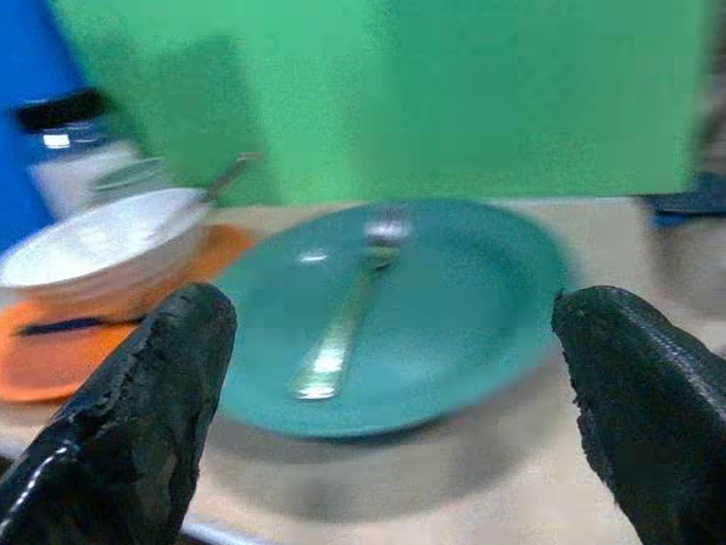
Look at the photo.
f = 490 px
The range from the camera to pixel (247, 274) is 342 millimetres.
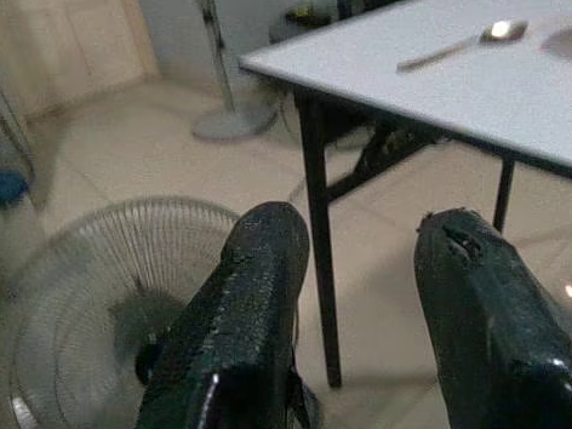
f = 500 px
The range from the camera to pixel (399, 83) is 483 millimetres.
